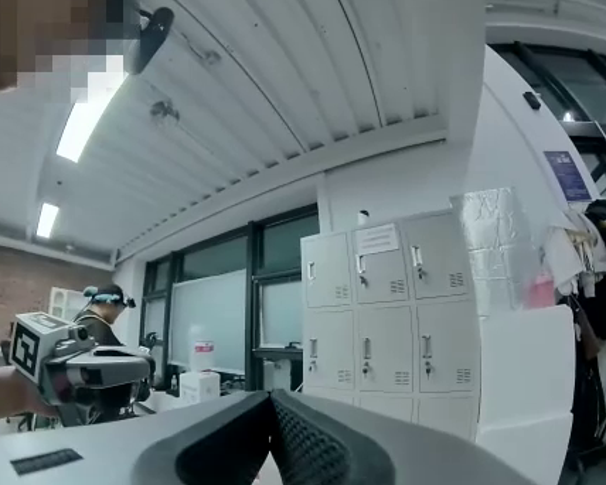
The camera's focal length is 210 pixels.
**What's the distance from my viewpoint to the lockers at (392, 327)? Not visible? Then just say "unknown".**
approx. 0.97 meters

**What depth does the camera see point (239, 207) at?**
approx. 2.40 meters

